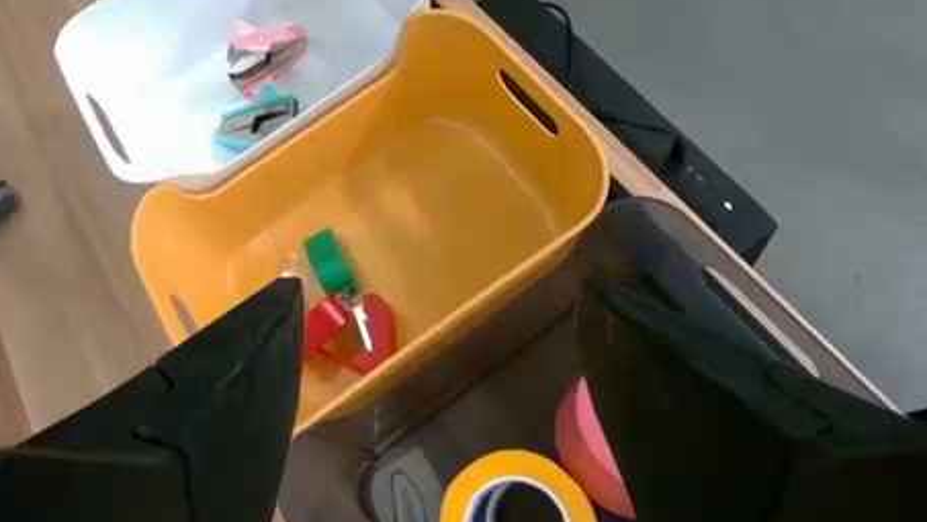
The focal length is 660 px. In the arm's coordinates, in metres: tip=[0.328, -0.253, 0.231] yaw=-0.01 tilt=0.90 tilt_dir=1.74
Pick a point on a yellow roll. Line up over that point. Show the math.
Yellow roll: at (514, 506)
Going straight down, the gripper lands at: (514, 455)
Offset right in the image ≈ -0.003 m
Offset up in the image ≈ -0.017 m
Image right, in the arm's axes = (cos(yaw), sin(yaw)) = (cos(-0.01), sin(-0.01)) = (1.000, -0.010)
Image up, in the arm's axes = (-sin(yaw), cos(yaw)) = (0.010, 1.000)
Move = offset right × image right + offset up × image up = -0.003 × (1.000, -0.010) + (-0.017) × (0.010, 1.000) = (-0.003, -0.017) m
Goal = tip + move = (0.328, -0.253) + (-0.003, -0.017) = (0.325, -0.270) m
Distance to move = √((-0.003)² + (-0.017)²) = 0.017 m
Lined up to begin with (within 0.02 m)? 0.017 < 0.02, so yes
